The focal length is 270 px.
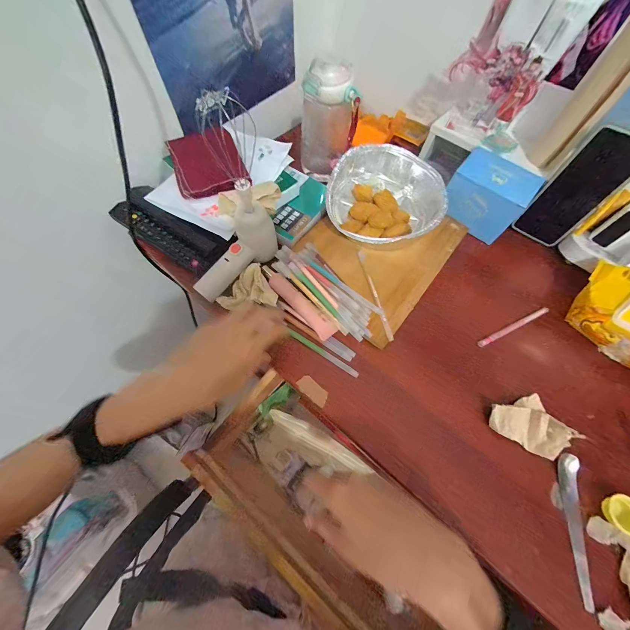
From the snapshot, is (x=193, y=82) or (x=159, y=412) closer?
(x=159, y=412)

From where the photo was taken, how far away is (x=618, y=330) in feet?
1.274

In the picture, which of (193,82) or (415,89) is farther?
(415,89)

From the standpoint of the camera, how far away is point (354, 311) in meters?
0.386

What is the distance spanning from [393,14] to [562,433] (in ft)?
2.304

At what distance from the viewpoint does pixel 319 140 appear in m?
0.455

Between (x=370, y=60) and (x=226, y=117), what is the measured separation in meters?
0.297

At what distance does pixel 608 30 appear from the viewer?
35.8 centimetres

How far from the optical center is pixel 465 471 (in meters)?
0.376

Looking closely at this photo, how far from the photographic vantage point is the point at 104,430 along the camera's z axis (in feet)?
0.765

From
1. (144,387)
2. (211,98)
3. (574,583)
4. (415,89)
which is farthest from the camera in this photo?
(415,89)

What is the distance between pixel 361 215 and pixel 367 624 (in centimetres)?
57.1

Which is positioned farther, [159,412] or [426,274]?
[426,274]

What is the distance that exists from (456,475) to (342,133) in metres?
0.548

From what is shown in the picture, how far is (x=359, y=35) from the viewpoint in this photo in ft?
1.606

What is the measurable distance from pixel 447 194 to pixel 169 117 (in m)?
0.455

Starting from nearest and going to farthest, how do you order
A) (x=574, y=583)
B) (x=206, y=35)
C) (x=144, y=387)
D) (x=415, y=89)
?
(x=144, y=387)
(x=574, y=583)
(x=206, y=35)
(x=415, y=89)

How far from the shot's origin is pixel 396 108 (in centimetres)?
57.4

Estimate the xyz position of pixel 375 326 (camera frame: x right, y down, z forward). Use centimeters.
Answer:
(8.6, 1.7, 38.5)

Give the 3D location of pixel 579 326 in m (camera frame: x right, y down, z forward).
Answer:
(0.393, 0.017, 0.404)

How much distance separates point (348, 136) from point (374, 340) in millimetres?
341

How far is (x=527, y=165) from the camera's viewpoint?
0.449m

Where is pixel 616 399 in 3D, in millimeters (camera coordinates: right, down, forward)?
(426, 119, 384)
